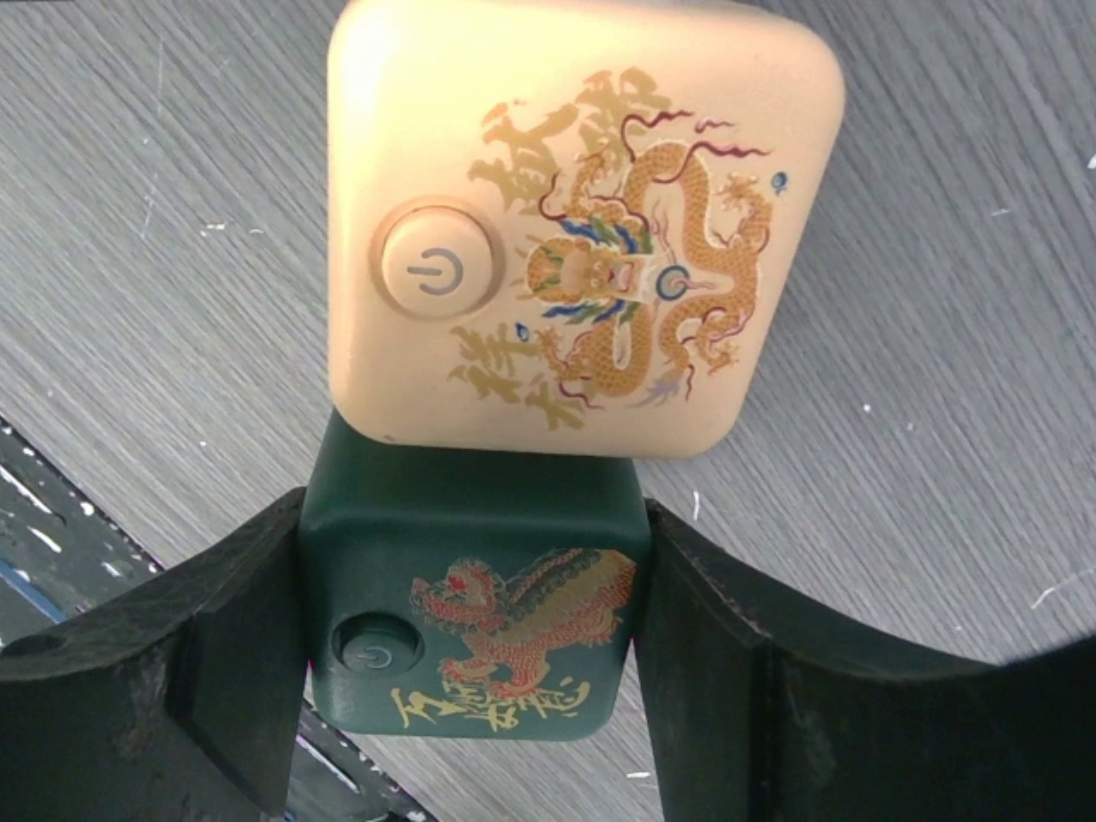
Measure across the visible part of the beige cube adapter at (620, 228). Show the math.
Physical size ≈ 6.0 cm
Opposite edges: (329, 228), (802, 228)
Size in the image = 802 - 329 = 473 px
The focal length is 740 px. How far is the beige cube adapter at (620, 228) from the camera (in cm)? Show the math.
Distance = focal length · physical size / size in the image = 740 · 6.0 / 473 = 9.4 cm
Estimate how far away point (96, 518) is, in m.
0.261
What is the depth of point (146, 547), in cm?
26.4
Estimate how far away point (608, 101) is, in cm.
8.5
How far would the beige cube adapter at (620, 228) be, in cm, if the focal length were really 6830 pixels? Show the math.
Distance = focal length · physical size / size in the image = 6830 · 6.0 / 473 = 86.6 cm
